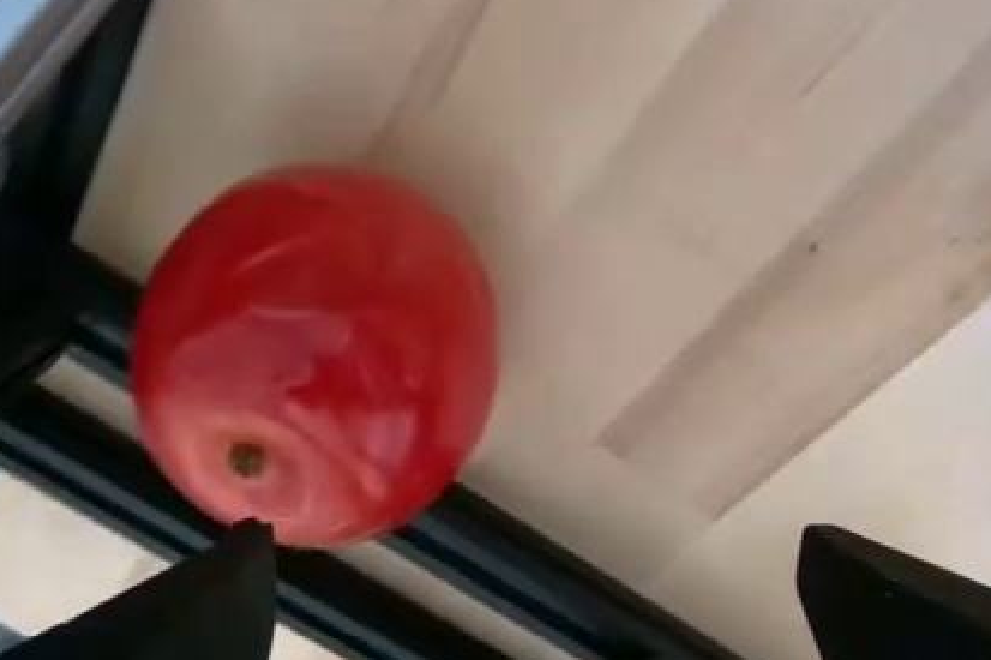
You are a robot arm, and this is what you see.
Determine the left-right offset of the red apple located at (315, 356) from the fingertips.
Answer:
0.042 m left
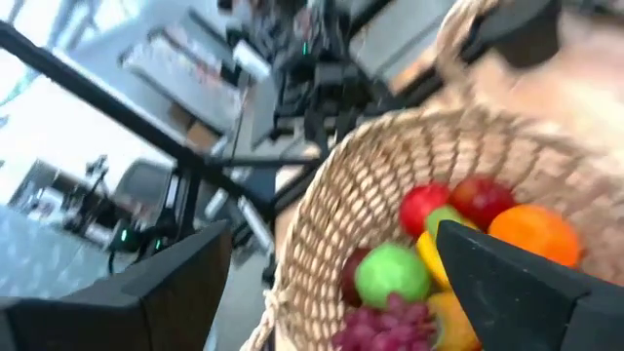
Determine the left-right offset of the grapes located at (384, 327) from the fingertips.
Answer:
0.060 m right
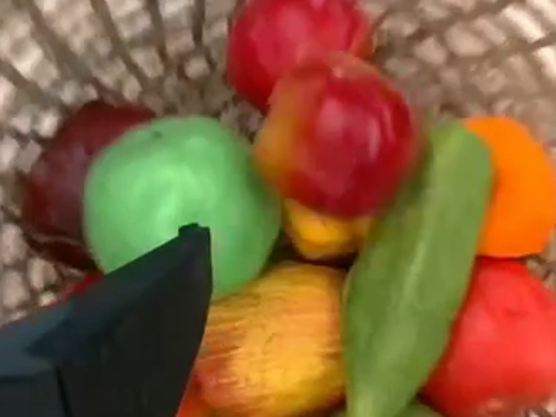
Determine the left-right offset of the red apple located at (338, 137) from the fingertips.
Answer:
0.014 m left
